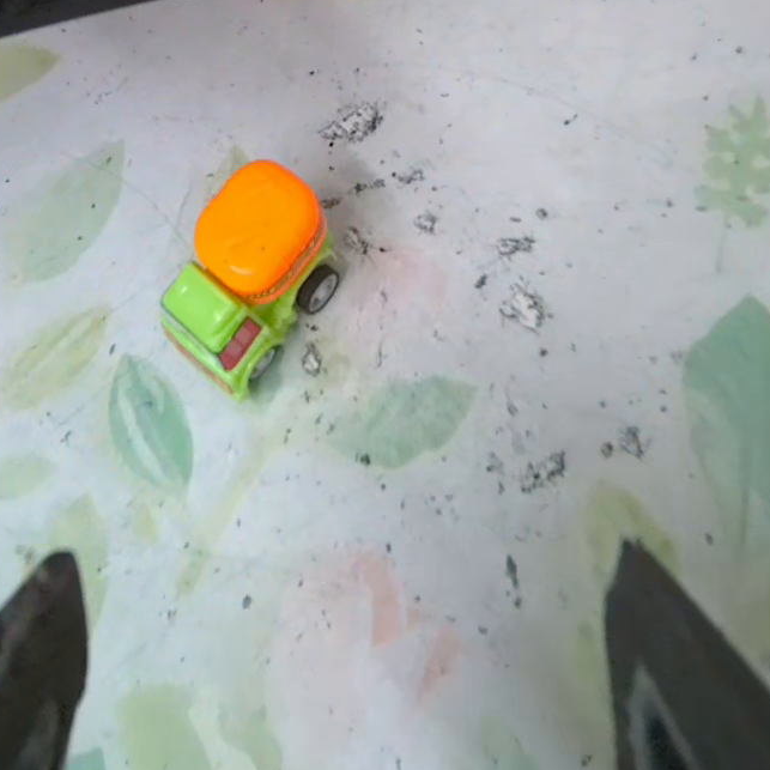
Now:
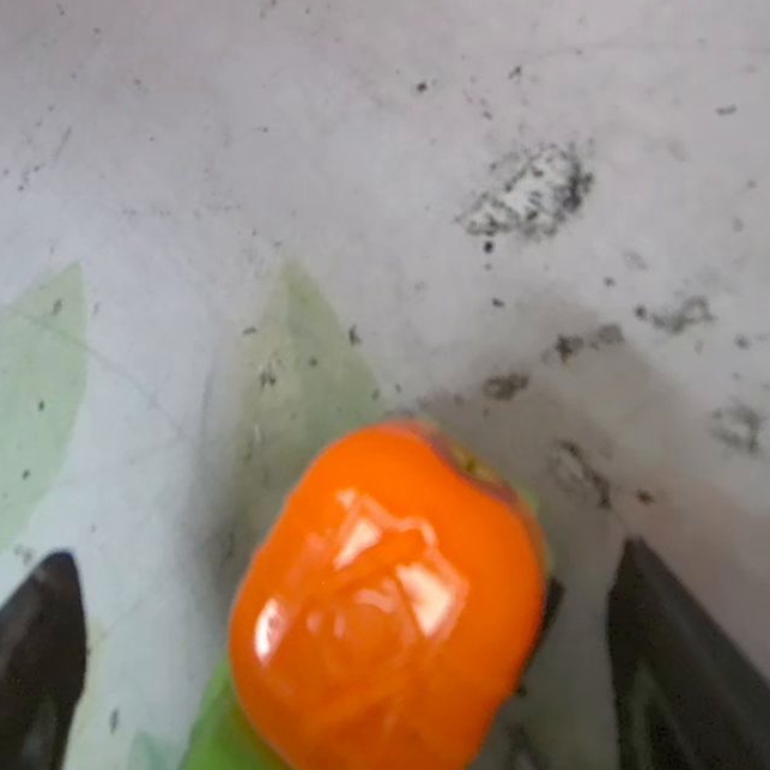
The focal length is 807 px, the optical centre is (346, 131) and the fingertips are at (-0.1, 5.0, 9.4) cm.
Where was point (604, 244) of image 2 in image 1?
[382, 146]
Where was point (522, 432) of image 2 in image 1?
[334, 222]
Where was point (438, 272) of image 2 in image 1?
[306, 154]
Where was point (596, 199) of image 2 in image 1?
[383, 127]
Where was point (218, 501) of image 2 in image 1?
[182, 251]
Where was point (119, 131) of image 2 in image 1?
[155, 79]
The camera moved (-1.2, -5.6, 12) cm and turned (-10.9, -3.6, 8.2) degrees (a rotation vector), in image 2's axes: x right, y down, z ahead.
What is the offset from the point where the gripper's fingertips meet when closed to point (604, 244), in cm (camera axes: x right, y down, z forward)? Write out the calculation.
Match in image 1: (382, 146)
Lens distortion: small
Without the rotation = (382, 146) rotated by (10.9, 3.6, -8.2) degrees = (425, -18)
Disparity in y = -18 − 244 = -262 px
Pixels from centre = -18 − 131 = -149 px
Depth = (focal length × move down − pixels from centre × move ahead) ÷ disparity = (807 × (-5.6) − (-149) × 12) ÷ (-262) = (-4519.2 − (-1788)) ÷ (-262) = -2731.2 ÷ (-262) = 10.4 cm
Right of the camera = (x − centre x) × depth ÷ focal length = (604 − 346) × 10.4 ÷ 807 = 3.3 cm
Down from the camera = (y − centre y) × depth ÷ focal length = (244 − 131) × 10.4 ÷ 807 = 1.5 cm
Offset = (right, down, depth) − fingertips = (3.3, 1.5, 10.4) − (-0.1, 5.0, 9.4) = (3.4, -3.5, 1.0) cm
Between the fingers? no
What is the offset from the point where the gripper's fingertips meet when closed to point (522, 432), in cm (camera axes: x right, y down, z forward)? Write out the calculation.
Match in image 1: (334, 222)
Lens distortion: small
Without the rotation = (334, 222) rotated by (10.9, 3.6, -8.2) degrees = (387, 66)
Disparity in y = 66 − 432 = -366 px
Pixels from centre = 66 − 131 = -65 px
Depth = (focal length × move down − pixels from centre × move ahead) ÷ disparity = (807 × (-5.6) − (-65) × 12) ÷ (-366) = (-4519.2 − (-780)) ÷ (-366) = -3739.2 ÷ (-366) = 10.2 cm
Right of the camera ≈ 2.2 cm
Down from the camera ≈ 3.5 cm
Offset = (right, down, depth) − fingertips = (2.2, 3.5, 10.2) − (-0.1, 5.0, 9.4) = (2.3, -1.5, 0.8) cm
Between the fingers? maybe
